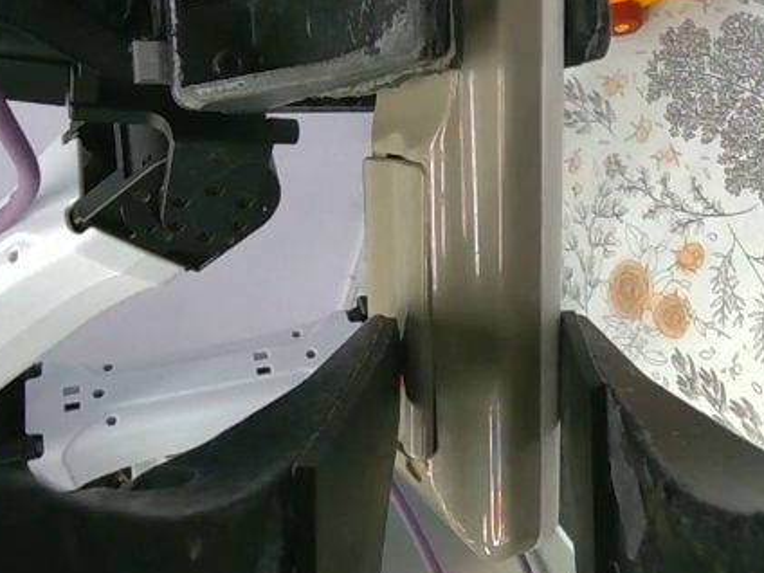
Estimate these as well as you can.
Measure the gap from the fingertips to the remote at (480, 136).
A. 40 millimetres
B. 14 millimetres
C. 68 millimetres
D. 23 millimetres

A

